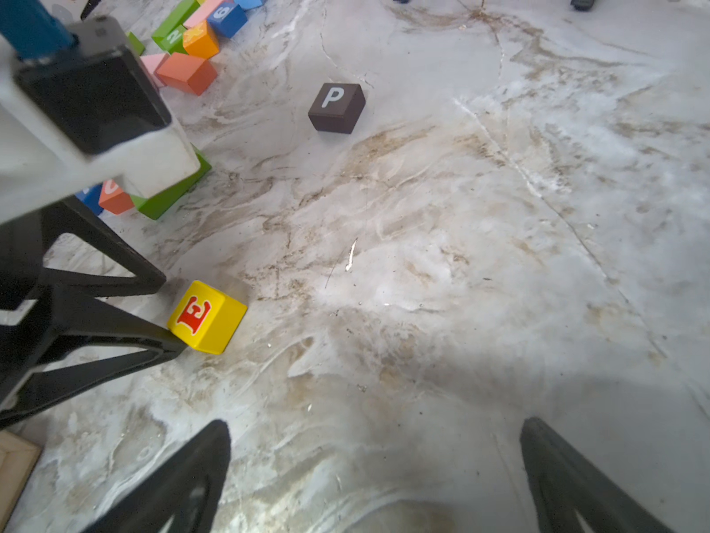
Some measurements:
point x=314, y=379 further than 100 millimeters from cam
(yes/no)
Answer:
yes
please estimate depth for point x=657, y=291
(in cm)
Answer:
~11.4 centimeters
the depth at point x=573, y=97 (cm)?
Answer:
~16.1 centimeters
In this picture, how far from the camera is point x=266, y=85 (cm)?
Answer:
~26.9 centimeters
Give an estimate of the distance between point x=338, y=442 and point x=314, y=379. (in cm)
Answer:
~3.0 centimeters
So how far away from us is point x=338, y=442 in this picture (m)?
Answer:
~0.137 meters
